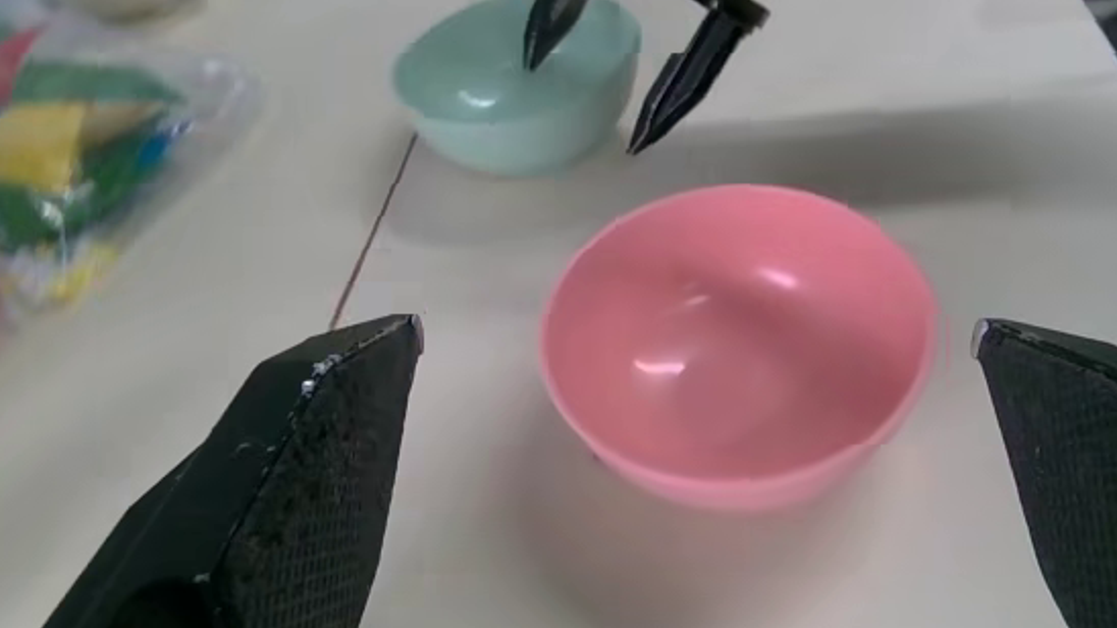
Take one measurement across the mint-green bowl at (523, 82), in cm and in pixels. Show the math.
Actual span ≈ 12.1 cm
Endpoints: (394, 82), (632, 82)
Span in the image = 632 − 394 = 238 px
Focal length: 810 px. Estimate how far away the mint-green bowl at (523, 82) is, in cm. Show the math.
Depth = focal length × actual span ÷ span in the image = 810 × 12.1 ÷ 238 = 41.2 cm
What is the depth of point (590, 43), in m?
0.41
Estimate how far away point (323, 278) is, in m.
0.37
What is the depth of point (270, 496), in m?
0.06
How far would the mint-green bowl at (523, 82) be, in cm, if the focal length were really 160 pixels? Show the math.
Depth = focal length × actual span ÷ span in the image = 160 × 12.1 ÷ 238 = 8.1 cm
